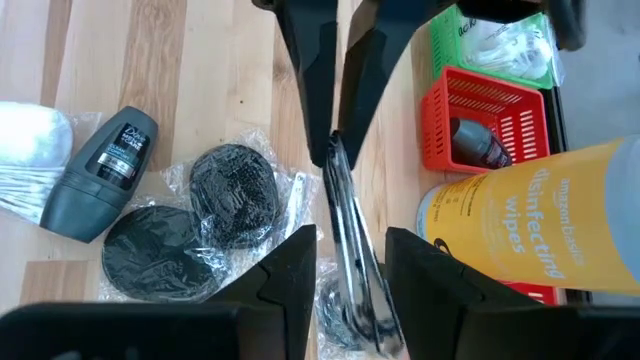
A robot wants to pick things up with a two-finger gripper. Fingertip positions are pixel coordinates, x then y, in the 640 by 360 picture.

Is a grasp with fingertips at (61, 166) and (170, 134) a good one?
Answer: No

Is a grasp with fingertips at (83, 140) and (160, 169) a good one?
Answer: Yes

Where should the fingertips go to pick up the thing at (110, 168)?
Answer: [[70, 155], [154, 190]]

